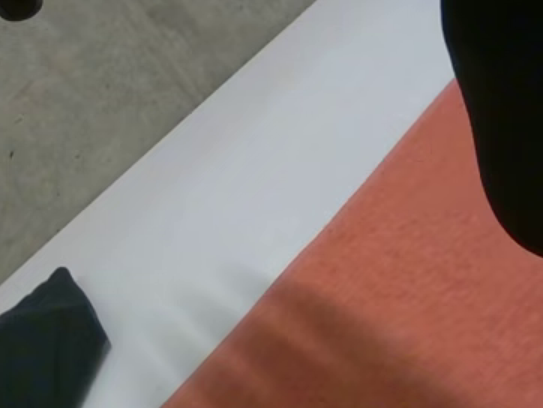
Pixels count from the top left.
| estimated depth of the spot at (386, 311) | 26 centimetres |
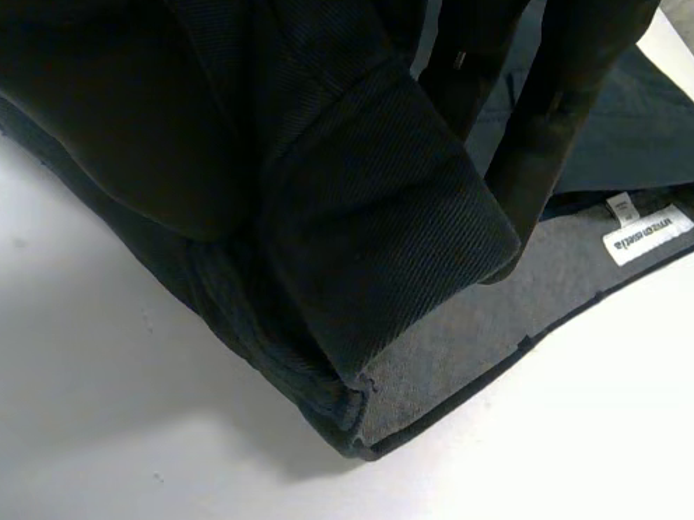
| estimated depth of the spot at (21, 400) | 11 centimetres |
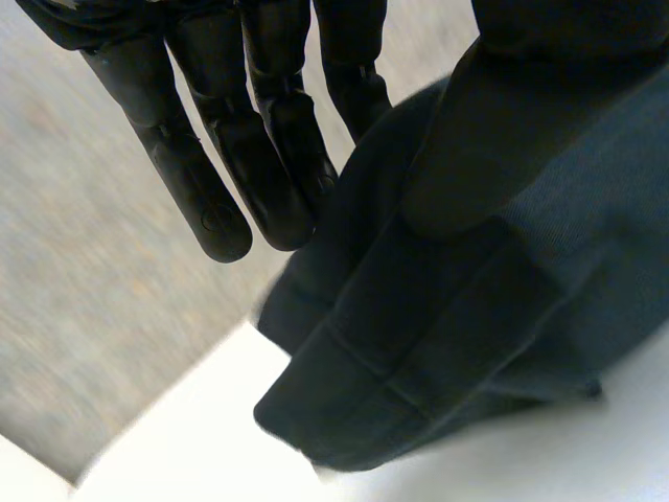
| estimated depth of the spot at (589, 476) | 20 centimetres |
